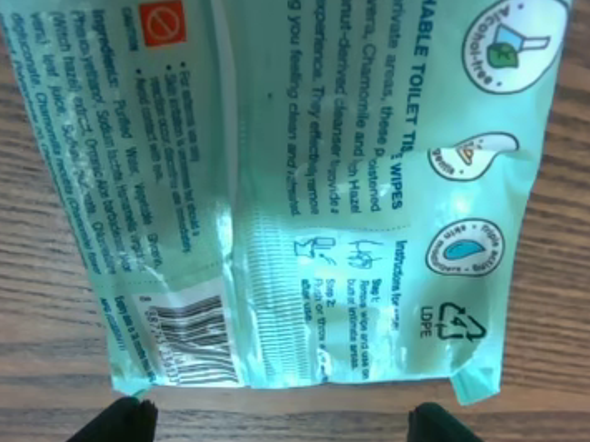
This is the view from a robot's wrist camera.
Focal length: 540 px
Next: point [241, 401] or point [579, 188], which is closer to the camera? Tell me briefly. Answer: point [579, 188]
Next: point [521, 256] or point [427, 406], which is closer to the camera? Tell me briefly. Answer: point [427, 406]
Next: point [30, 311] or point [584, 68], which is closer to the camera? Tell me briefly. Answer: point [584, 68]
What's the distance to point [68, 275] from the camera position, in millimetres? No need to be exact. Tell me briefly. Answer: Estimated at 111 mm.
